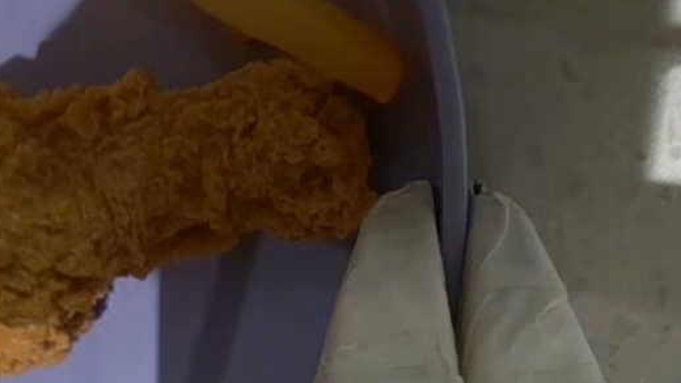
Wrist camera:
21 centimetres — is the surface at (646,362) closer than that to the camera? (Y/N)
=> Y.
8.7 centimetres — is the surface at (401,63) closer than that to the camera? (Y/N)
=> N.
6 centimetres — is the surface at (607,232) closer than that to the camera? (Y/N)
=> N.
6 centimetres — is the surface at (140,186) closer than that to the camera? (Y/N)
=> N.
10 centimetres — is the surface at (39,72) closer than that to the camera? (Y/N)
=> N.
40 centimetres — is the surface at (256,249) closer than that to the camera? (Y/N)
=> Y.
